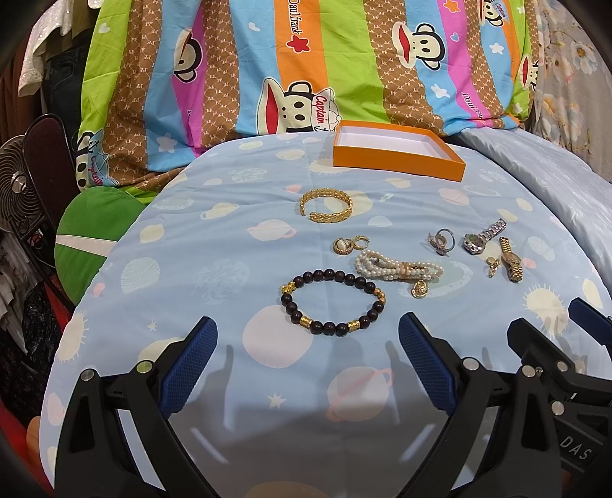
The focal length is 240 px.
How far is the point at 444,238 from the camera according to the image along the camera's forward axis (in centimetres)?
19.9

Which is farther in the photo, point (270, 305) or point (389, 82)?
point (389, 82)

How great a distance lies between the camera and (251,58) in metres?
0.45

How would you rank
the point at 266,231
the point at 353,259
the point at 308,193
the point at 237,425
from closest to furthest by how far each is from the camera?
the point at 237,425
the point at 353,259
the point at 266,231
the point at 308,193

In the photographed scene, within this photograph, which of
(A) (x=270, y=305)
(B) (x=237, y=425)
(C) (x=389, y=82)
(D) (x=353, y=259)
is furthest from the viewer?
(C) (x=389, y=82)

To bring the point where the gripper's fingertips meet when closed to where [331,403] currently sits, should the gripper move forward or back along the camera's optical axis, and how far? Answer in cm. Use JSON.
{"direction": "back", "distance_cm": 2.1}

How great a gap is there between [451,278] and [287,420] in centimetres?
16.0

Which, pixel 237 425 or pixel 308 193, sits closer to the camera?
pixel 237 425

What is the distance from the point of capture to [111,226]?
36.9 cm

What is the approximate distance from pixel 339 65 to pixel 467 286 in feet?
2.04

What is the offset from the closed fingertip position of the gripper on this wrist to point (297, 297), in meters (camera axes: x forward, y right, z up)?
(0.037, -0.006, 0.000)

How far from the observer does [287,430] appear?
9.8cm

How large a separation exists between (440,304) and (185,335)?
18.6 cm

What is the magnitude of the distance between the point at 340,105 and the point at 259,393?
623 mm

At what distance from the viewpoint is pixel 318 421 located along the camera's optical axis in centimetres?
10.1

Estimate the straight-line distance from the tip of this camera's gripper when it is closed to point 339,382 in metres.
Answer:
0.05

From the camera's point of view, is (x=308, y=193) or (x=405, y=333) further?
(x=308, y=193)

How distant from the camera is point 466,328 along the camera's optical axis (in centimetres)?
13.2

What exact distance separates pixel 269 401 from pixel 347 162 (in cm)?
30.7

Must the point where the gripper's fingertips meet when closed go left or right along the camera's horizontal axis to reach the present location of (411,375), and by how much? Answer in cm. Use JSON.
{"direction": "right", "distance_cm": 6.3}

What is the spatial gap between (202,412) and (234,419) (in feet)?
0.07

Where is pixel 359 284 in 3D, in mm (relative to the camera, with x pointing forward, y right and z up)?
(167, 39, -26)

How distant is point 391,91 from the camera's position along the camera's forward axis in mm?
501

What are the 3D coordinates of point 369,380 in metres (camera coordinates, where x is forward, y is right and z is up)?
(0.118, 0.037, -0.076)

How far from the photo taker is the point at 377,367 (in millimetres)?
123

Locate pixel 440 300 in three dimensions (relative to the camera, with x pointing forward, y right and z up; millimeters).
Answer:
(152, 101, -39)

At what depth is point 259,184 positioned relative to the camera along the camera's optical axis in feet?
0.98
